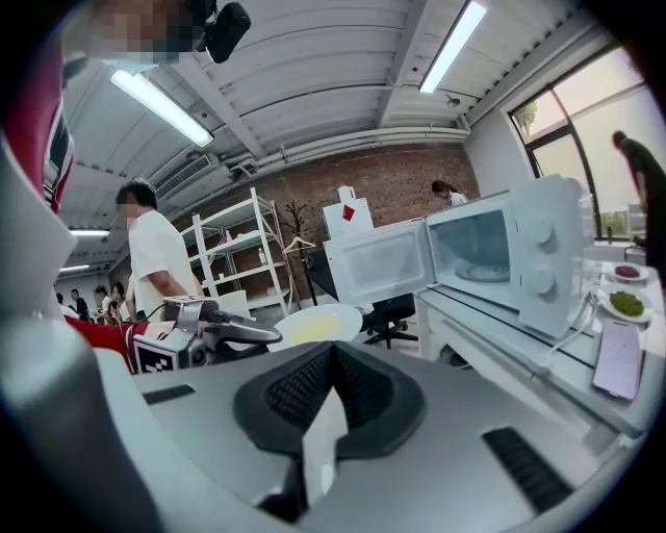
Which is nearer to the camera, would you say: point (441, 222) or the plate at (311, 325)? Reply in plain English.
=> The plate at (311, 325) is closest.
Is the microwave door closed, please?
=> No, it's open.
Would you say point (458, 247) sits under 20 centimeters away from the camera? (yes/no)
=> no
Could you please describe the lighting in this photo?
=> The room is brightly lit by ceiling strip lights and daylight from a large window.
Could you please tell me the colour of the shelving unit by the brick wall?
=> White
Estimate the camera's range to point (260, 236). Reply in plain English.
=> Close to 170.8 centimeters.
